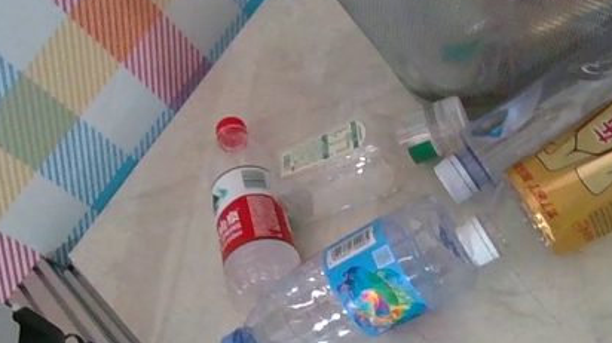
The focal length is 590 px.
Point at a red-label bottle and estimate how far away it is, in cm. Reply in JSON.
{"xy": [250, 220], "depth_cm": 47.7}
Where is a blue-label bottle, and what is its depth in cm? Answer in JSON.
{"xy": [361, 294], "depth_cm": 37.6}
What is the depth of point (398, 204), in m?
0.48
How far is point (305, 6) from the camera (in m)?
0.71
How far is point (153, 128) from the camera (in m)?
0.81
